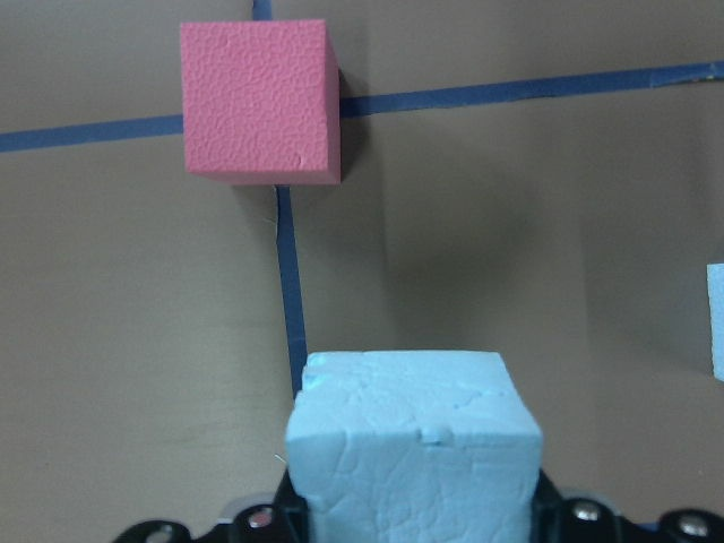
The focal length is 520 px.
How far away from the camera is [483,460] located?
0.391 feet

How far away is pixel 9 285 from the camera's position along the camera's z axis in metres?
0.28

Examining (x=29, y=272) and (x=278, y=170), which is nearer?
(x=278, y=170)

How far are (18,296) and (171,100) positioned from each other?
0.14 meters

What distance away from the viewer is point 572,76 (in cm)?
26.8

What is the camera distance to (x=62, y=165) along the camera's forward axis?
27.9 centimetres

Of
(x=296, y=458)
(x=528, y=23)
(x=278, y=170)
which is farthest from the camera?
(x=528, y=23)

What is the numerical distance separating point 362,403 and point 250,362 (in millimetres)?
168

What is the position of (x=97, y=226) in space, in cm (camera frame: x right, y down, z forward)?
(-14.3, -2.5, 28.1)

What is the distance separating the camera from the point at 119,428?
289mm

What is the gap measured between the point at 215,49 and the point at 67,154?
12.0 centimetres

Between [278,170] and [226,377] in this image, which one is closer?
[278,170]

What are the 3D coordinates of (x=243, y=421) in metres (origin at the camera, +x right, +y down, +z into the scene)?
(-0.066, 0.081, 0.287)

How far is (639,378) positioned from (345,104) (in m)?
0.21

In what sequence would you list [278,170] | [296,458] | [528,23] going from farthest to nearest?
[528,23]
[278,170]
[296,458]

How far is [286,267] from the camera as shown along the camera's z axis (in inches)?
11.02

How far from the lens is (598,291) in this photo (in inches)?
10.85

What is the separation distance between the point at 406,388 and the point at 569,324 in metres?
0.17

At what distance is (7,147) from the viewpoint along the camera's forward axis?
27.9cm

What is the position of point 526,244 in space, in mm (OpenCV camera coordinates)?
(85, -15, 275)

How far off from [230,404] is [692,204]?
0.27 meters

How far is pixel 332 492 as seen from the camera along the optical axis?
0.394 ft
